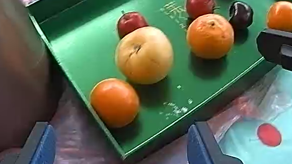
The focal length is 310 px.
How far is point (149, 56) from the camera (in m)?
0.26
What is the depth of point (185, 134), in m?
0.24
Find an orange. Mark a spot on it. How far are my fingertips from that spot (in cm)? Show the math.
Where the fingertips would meet: at (117, 130), depth ~ 13.1 cm
Orange: at (115, 101), depth ~ 24.3 cm
Forward = object depth - fingertip depth = 24.3 - 13.1 = 11.2 cm
Right of the fingertips ~ -0.2 cm
Down from the fingertips ~ 0.6 cm
Total distance = sqrt(forward**2 + right**2 + down**2) = sqrt(11.2**2 + (-0.2)**2 + 0.6**2) = 11.2 cm
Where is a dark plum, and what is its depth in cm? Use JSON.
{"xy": [240, 14], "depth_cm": 30.0}
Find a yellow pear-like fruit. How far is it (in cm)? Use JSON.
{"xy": [144, 54], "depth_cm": 26.1}
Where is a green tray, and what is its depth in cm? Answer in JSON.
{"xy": [157, 142], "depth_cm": 22.6}
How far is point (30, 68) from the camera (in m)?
0.25
